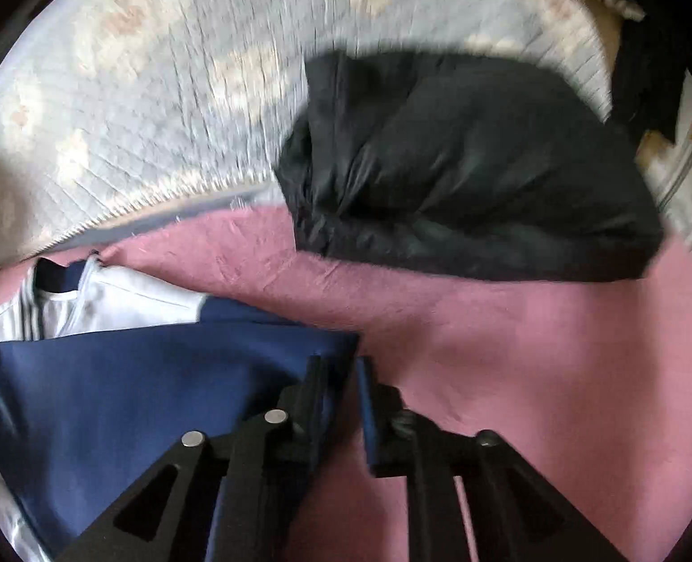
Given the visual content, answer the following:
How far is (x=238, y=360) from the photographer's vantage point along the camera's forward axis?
12.4 cm

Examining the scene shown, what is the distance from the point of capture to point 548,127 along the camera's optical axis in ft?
0.318

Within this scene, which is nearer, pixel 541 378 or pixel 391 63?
pixel 541 378

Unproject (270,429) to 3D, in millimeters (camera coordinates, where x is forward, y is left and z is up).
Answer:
(68, 21, -42)

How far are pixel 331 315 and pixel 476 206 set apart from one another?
0.346 ft

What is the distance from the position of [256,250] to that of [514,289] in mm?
193

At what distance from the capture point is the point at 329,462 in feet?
0.380

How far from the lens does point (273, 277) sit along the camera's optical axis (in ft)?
0.632

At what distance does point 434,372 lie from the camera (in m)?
0.140

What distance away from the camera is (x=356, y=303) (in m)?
0.176

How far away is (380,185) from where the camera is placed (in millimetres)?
122

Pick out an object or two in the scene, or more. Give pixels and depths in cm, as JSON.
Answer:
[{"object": "folded black garment", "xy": [468, 170], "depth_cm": 10.8}, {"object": "blanket", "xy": [544, 349], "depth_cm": 12.8}]

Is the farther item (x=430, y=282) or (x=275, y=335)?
(x=430, y=282)

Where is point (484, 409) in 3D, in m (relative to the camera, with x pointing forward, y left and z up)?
(0.120, -0.073, -0.066)

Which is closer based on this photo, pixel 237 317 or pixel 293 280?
pixel 237 317

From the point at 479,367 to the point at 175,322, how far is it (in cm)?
19.0

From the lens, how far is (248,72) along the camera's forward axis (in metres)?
0.217

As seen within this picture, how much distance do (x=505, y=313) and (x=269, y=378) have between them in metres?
0.142
